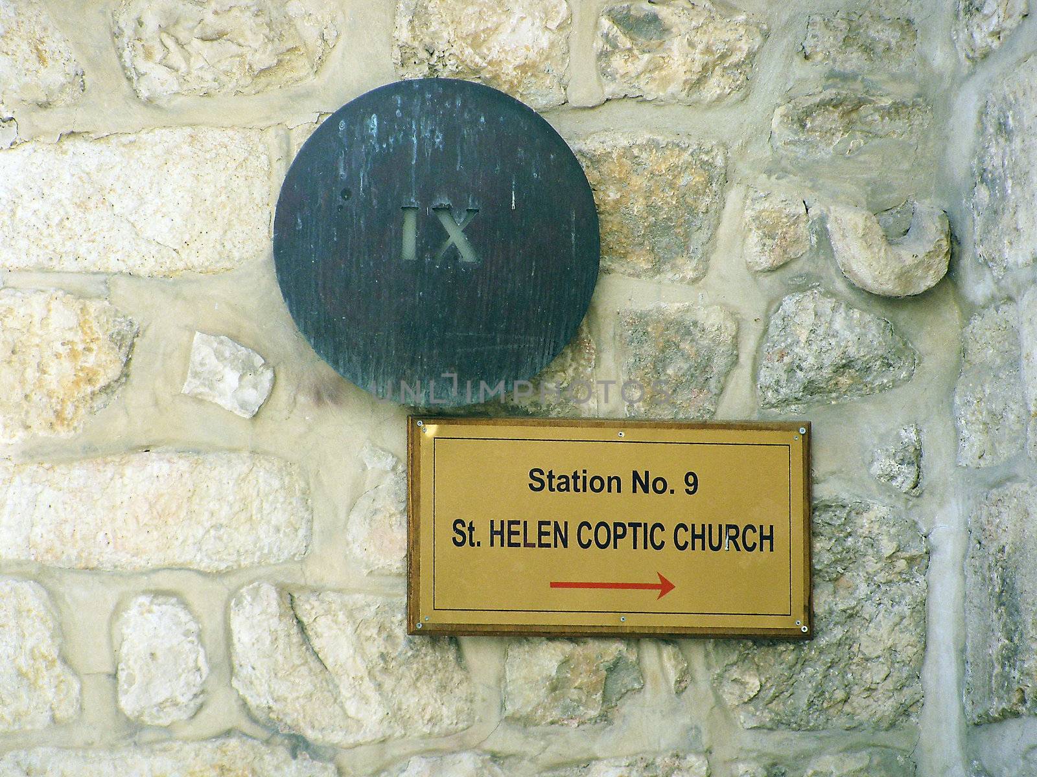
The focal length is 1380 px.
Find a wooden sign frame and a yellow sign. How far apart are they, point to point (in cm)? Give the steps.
Wooden sign frame: pixel (634, 618), depth ≈ 213.4 cm
Yellow sign: pixel (610, 528), depth ≈ 213.5 cm
Difference across the image ≈ 14.2 cm
Depth difference = 213.5 - 213.4 = 0.1 cm
Straight-line distance = √(difference across the image² + depth difference²) = √(14.2² + 0.1²) = 14.2 cm
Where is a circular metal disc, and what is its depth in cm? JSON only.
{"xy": [435, 241], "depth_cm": 208.0}
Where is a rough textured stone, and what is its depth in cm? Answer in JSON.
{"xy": [345, 668], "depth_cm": 212.1}
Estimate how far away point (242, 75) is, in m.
2.164
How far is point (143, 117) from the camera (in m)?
2.168
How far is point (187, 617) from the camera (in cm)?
210.8
